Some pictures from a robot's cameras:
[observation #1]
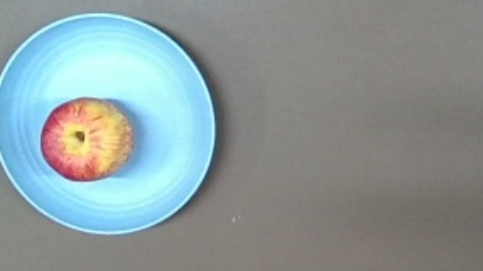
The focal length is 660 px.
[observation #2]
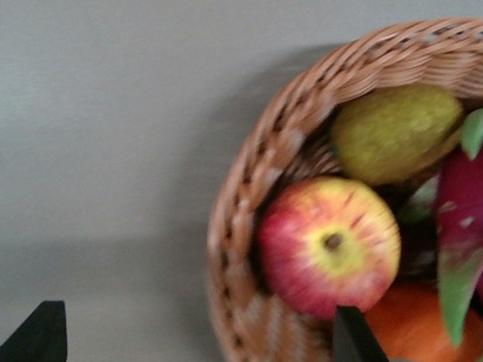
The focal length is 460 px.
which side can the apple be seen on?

right

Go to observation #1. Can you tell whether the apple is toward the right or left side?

left

